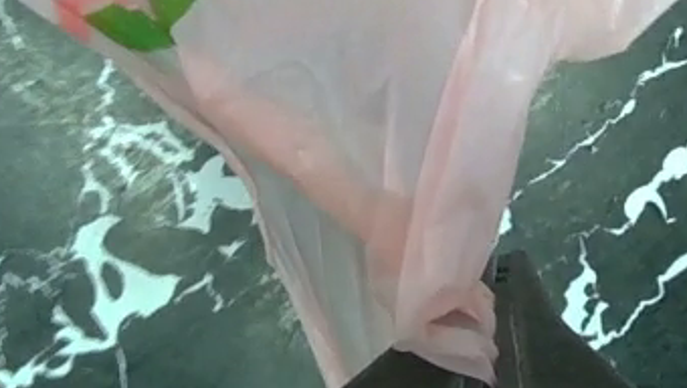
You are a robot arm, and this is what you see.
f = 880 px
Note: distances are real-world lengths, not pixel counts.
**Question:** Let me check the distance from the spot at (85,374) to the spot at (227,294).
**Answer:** Approximately 4.0 cm

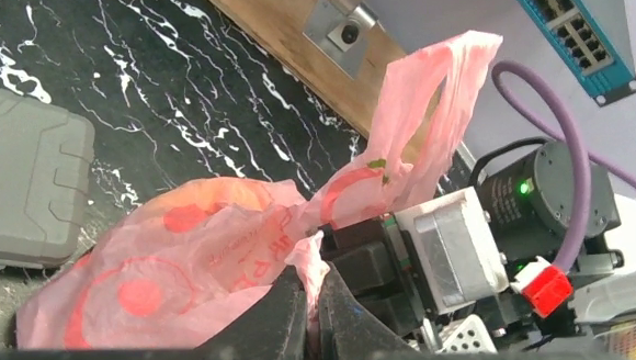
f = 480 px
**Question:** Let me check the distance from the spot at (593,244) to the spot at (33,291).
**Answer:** Approximately 40.7 cm

